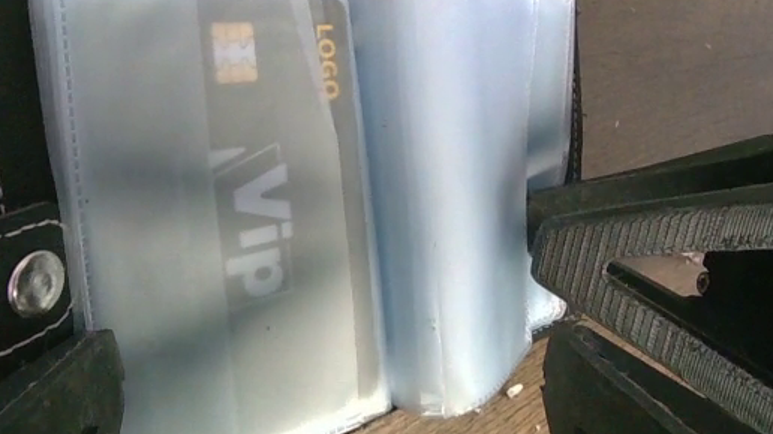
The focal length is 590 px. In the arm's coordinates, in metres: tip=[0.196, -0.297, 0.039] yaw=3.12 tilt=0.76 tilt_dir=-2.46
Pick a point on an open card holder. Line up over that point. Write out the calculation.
Open card holder: pixel (451, 175)
Going straight down, the gripper lands at: (275, 337)
Offset right in the picture ≈ 0.041 m
Offset up in the picture ≈ 0.030 m
Picture right, in the arm's axes = (cos(yaw), sin(yaw)) = (cos(3.12), sin(3.12)) = (-1.000, 0.022)
Picture up, in the arm's axes = (-sin(yaw), cos(yaw)) = (-0.022, -1.000)
Move = offset right × picture right + offset up × picture up = 0.041 × (-1.000, 0.022) + 0.030 × (-0.022, -1.000) = (-0.042, -0.029) m
Target = tip + move = (0.196, -0.297) + (-0.042, -0.029) = (0.154, -0.326) m
Distance to move = √((-0.042)² + (-0.029)²) = 0.051 m
Lined up before moving (within 0.02 m)? 0.051 ≥ 0.02, so no
